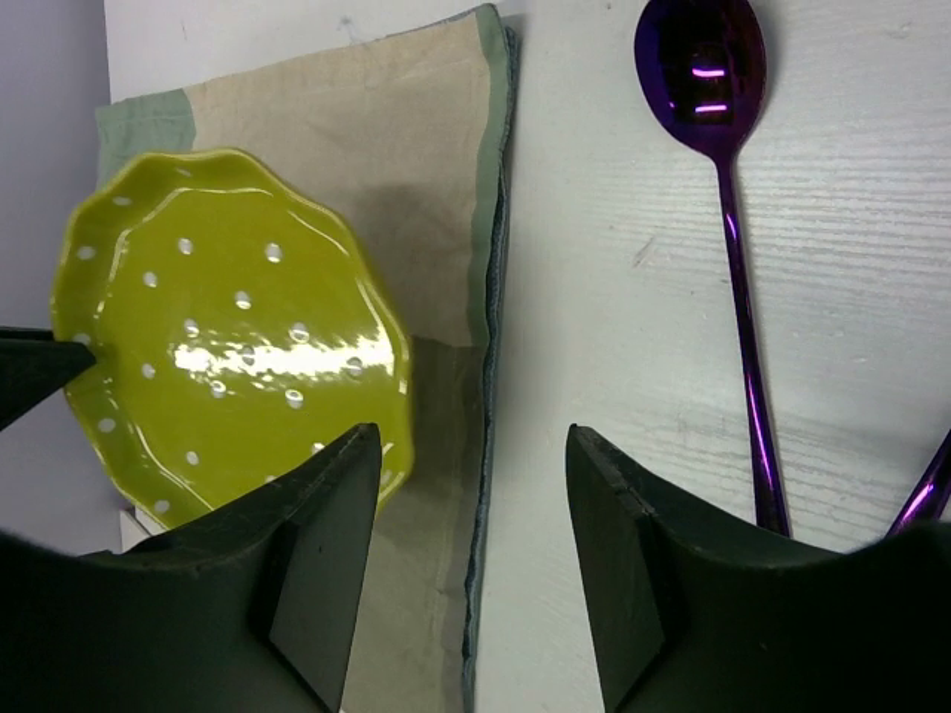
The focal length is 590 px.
- Which side of the image has the purple spoon at (699, 48) in it, left or right?
- right
- Which border of the image, right or left, is nearer to the plate at (226, 303)?
- left
- Suppose the plate at (226, 303) and a cup placed at the exact middle of the image trade positions. Which way does the plate at (226, 303) travel, left or right?
- right
